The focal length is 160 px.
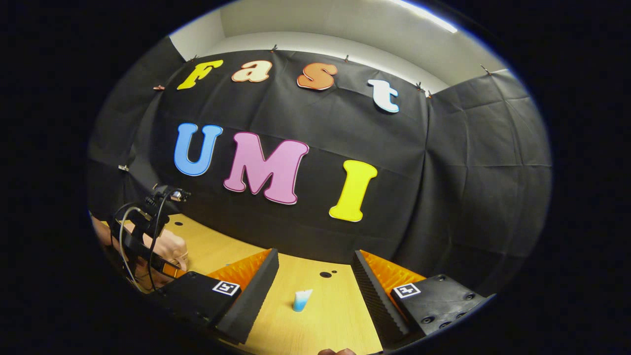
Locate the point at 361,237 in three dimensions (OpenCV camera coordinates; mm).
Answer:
(220, 313, 710)

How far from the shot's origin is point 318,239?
0.707 meters

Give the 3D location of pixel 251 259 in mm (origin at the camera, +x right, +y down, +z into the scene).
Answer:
(-58, 76, 113)

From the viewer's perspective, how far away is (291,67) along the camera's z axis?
2.152 ft

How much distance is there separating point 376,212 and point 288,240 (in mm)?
455

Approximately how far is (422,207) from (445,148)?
375 mm

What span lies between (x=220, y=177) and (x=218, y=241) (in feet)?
1.230

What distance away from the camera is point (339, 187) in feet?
2.261

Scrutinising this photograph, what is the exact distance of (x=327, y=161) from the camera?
0.679 metres

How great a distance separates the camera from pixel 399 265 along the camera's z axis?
25.58 inches

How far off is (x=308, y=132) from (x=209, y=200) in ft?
2.074

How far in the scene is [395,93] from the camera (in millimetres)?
711

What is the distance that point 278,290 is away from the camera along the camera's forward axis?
43.0cm

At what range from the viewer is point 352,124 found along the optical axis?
68.3cm

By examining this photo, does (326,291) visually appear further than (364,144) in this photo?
No

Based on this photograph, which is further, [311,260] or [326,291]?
[311,260]
